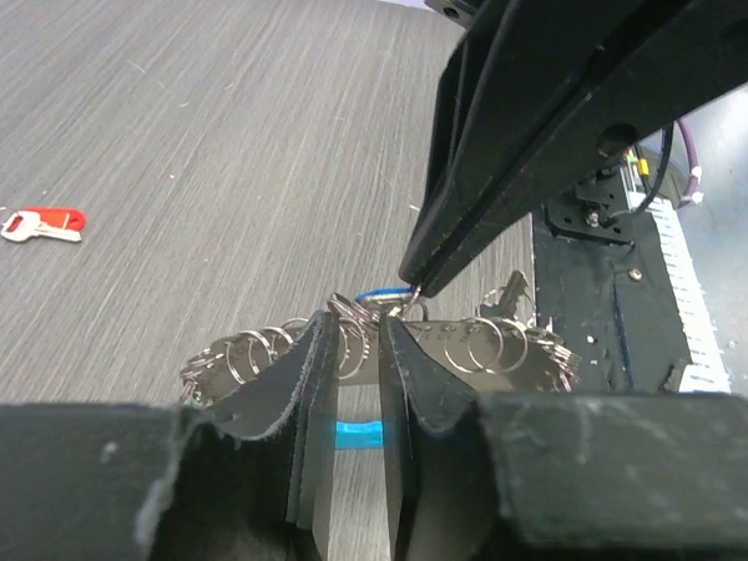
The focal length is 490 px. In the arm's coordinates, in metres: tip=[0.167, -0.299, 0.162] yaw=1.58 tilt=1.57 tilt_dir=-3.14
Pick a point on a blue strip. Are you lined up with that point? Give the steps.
Blue strip: pixel (365, 435)
Where the gripper would land if it went straight down: (351, 385)
Error right in the picture ≈ 0.012 m
Error up in the picture ≈ 0.016 m (as if seen from straight overhead; perspective puts the point's pixel below the landing spot)
Picture right, in the arm's axes = (cos(yaw), sin(yaw)) = (cos(1.58), sin(1.58)) = (-0.009, 1.000)
Picture up, in the arm's axes = (-sin(yaw), cos(yaw)) = (-1.000, -0.009)
Move = error right × picture right + error up × picture up = 0.012 × (-0.009, 1.000) + 0.016 × (-1.000, -0.009) = (-0.016, 0.012) m
Target = tip + move = (0.167, -0.299) + (-0.016, 0.012) = (0.151, -0.287) m
Distance to move = √((-0.016)² + 0.012²) = 0.02000 m
Lined up (within 0.02 m)? 0.02000 ≥ 0.02, so no
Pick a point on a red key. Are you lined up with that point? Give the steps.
Red key: pixel (56, 217)
Where the gripper would land if it went straight down: (351, 385)
Error right in the picture ≈ -0.205 m
Error up in the picture ≈ 0.165 m
Picture right, in the arm's axes = (cos(yaw), sin(yaw)) = (cos(1.58), sin(1.58)) = (-0.009, 1.000)
Picture up, in the arm's axes = (-sin(yaw), cos(yaw)) = (-1.000, -0.009)
Move = error right × picture right + error up × picture up = -0.205 × (-0.009, 1.000) + 0.165 × (-1.000, -0.009) = (-0.163, -0.206) m
Target = tip + move = (0.167, -0.299) + (-0.163, -0.206) = (0.004, -0.505) m
Distance to move = √((-0.163)² + (-0.206)²) = 0.263 m
Lined up (within 0.02 m)? 0.263 ≥ 0.02, so no
